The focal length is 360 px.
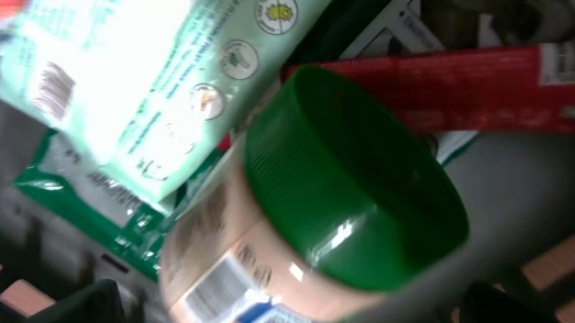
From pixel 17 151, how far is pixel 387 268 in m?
0.187

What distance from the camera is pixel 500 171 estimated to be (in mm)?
147

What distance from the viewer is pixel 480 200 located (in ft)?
0.501

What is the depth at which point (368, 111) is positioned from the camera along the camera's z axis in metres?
0.105

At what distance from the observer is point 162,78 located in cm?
12.2

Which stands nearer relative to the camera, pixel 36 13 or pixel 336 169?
pixel 336 169

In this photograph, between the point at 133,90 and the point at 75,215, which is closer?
the point at 133,90

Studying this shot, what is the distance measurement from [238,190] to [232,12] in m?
0.056

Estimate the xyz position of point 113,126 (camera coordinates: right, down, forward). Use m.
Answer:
(-0.065, -0.013, 0.133)

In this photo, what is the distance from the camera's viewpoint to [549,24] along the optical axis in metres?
0.119

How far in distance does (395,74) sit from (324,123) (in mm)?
52

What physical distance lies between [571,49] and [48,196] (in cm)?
21.9

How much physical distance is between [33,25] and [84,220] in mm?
96

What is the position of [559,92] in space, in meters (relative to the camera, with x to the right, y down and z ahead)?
(0.087, -0.022, 0.114)

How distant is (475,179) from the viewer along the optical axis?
0.150 metres

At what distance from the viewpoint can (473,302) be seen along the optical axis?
0.089 metres

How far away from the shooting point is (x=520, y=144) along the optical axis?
0.142 metres

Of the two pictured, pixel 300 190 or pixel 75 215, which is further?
pixel 75 215

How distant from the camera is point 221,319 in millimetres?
101

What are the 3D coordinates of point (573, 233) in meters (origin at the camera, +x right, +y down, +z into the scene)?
(0.114, 0.029, 0.140)

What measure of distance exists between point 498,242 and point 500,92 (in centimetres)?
7.4

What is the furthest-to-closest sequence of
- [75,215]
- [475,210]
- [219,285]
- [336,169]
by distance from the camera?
[75,215]
[475,210]
[219,285]
[336,169]

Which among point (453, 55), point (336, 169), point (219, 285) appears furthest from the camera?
point (453, 55)
